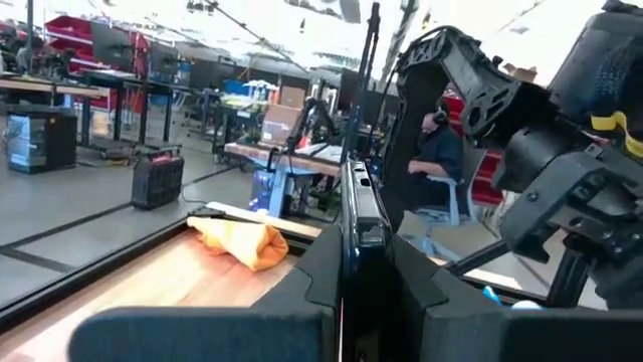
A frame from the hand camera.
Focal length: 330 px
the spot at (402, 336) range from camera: 7.3 cm
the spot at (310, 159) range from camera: 235.8 cm
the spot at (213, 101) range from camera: 482.7 cm
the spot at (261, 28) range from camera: 463.5 cm
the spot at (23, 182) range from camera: 283.2 cm
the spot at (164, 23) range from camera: 453.2 cm
